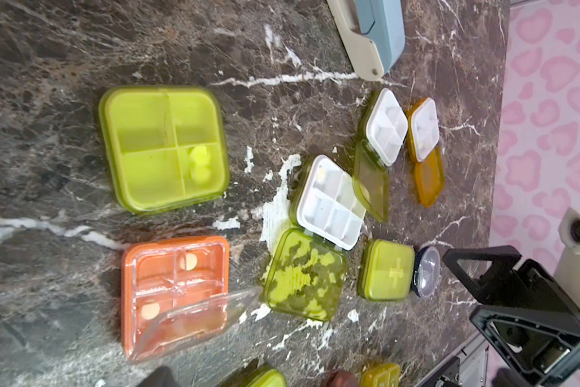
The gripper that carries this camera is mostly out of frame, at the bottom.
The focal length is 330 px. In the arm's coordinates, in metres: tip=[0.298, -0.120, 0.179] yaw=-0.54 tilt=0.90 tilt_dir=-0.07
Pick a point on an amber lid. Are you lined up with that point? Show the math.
Amber lid: at (429, 181)
Spot straight below the gripper: (140, 270)
Error right in the picture ~ 0.395 m
Error up in the picture ~ 0.032 m
Picture right, in the arm's axes = (cos(yaw), sin(yaw)) = (cos(-0.54), sin(-0.54)) = (0.858, -0.514)
Picture up, in the arm's axes = (-sin(yaw), cos(yaw)) = (0.514, 0.858)
Move = error right * picture right + error up * picture up = 0.395 * (0.858, -0.514) + 0.032 * (0.514, 0.858) = (0.355, -0.176) m
Goal = tip + move = (0.298, -0.120) + (0.355, -0.176) = (0.653, -0.296) m
Length of the move = sqrt(0.355**2 + (-0.176)**2) = 0.396 m
Lined up (within 0.02 m)? 0.396 >= 0.02, so no
